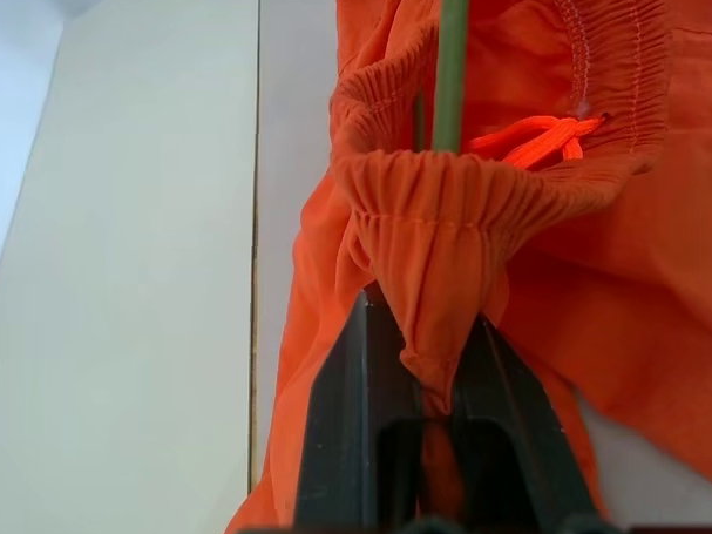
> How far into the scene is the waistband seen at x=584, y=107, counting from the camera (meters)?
About 0.113 meters.
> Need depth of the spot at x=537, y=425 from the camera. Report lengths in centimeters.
About 5.9 centimeters.
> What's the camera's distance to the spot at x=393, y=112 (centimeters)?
About 9.1 centimeters.
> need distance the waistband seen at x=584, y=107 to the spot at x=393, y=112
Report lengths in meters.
About 0.055 meters.
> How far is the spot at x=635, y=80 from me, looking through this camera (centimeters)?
About 10.9 centimeters.
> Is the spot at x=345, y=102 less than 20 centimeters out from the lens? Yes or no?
Yes.
